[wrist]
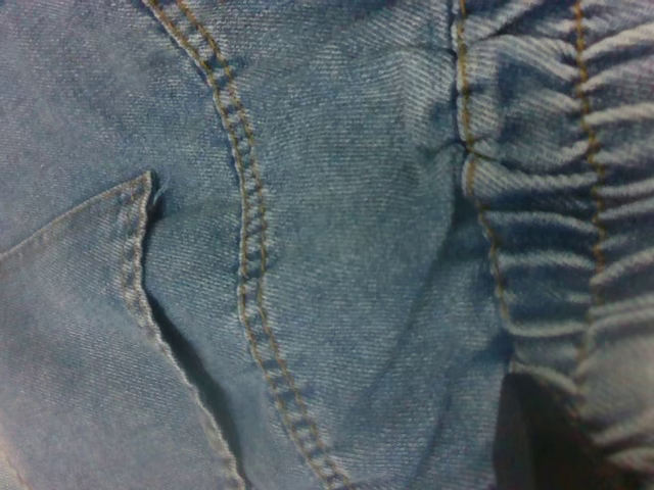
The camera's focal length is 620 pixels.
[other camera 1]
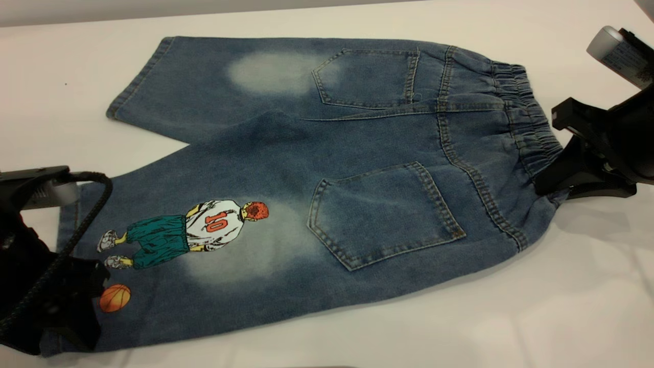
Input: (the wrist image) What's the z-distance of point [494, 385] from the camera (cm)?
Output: 12.8 centimeters
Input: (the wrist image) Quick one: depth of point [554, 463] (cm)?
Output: 9.2 centimeters
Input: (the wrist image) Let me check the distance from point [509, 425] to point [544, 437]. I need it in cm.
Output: 1.5 centimeters
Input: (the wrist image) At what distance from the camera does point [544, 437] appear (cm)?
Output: 9.9 centimeters
